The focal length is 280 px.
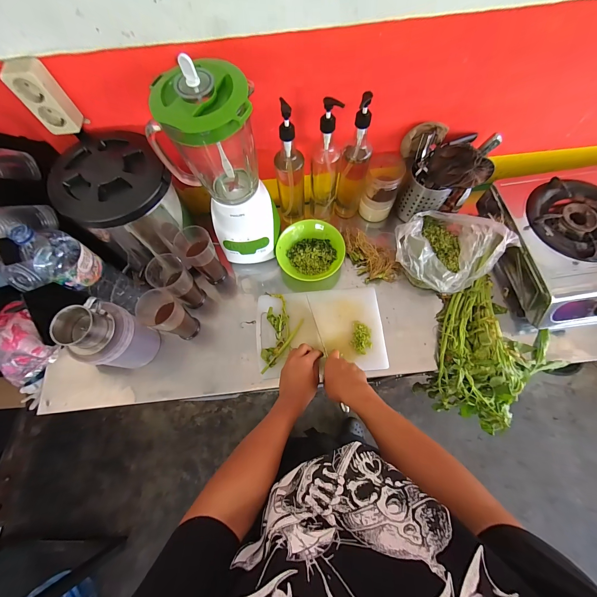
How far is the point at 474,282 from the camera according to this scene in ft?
2.171

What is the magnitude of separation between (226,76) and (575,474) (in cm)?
188.1

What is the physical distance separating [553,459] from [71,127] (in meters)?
1.999

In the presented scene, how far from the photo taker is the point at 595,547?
3.665ft

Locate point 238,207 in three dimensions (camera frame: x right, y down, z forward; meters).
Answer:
(-0.136, -0.206, 0.623)

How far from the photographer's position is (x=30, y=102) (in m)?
0.468

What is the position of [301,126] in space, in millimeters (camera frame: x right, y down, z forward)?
(6, -371, 593)

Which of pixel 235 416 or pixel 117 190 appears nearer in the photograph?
pixel 117 190

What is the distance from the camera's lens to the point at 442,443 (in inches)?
50.98

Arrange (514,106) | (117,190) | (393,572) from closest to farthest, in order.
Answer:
1. (393,572)
2. (117,190)
3. (514,106)

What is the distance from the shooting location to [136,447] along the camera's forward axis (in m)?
1.322

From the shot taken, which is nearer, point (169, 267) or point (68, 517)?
point (169, 267)

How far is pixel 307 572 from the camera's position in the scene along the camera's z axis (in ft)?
0.790

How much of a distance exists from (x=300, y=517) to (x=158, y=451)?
1302mm

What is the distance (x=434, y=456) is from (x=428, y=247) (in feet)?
1.383

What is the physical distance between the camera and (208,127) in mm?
393

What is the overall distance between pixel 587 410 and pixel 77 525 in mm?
2362

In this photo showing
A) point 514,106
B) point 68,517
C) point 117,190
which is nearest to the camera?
point 117,190

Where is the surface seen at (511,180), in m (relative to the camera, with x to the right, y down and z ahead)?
(0.524, -0.289, 0.675)

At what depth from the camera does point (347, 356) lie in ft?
2.139

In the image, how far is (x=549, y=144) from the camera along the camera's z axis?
69.0cm

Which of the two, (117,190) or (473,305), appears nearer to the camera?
(117,190)

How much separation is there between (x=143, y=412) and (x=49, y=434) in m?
0.459
